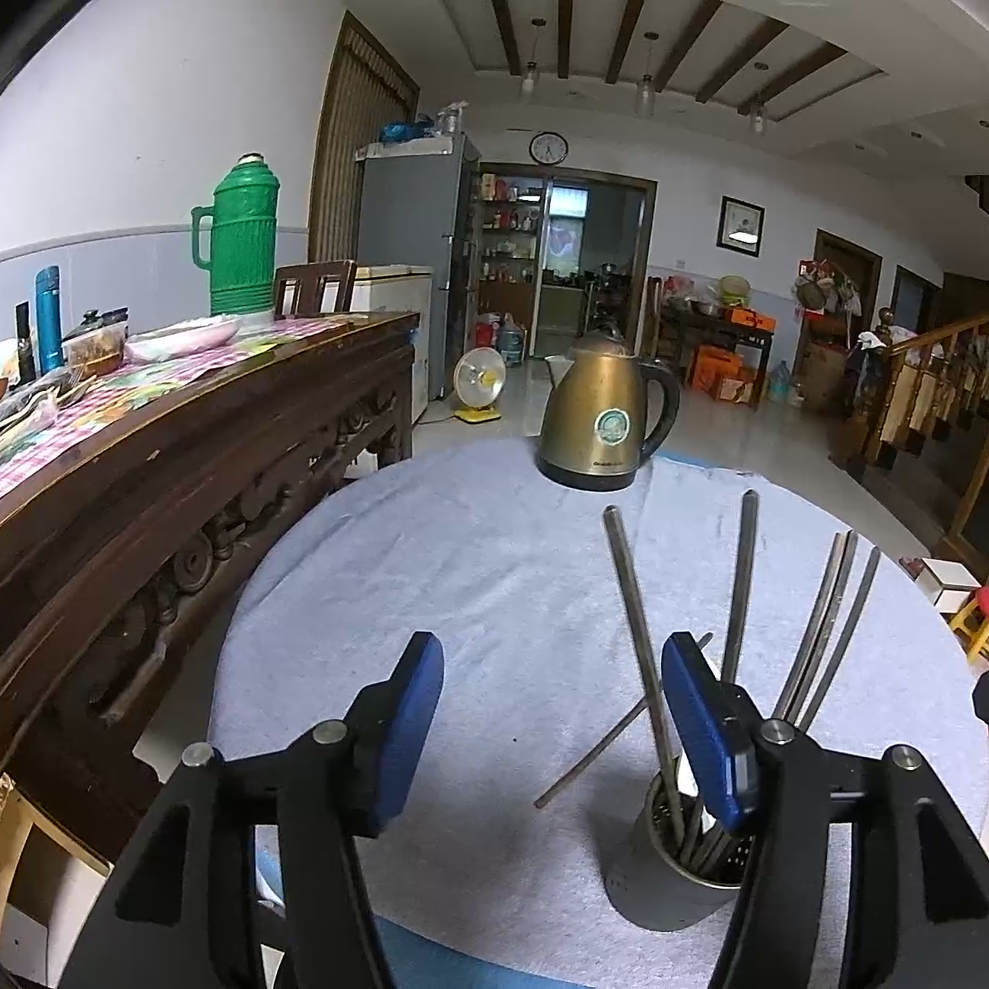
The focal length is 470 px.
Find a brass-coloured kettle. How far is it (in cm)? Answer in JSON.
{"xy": [593, 444], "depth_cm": 64.8}
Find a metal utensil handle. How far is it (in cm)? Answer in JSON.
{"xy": [749, 510], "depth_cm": 18.0}
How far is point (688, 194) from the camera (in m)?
3.58
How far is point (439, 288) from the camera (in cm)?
254.7
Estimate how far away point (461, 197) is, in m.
2.39
